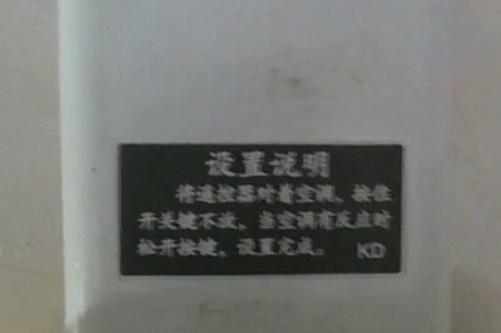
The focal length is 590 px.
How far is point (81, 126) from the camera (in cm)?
7.4
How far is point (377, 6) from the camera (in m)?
0.077
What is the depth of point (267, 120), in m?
0.076
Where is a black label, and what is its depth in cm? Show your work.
Position in the image: (206, 209)
Edge pixels: (120, 210), (401, 210)
Apparent span = 401 - 120 = 281 px
Physical span ~ 3.7 cm
Distance from the camera = focal length * physical span / apparent span = 590 * 3.7 / 281 = 7.8 cm
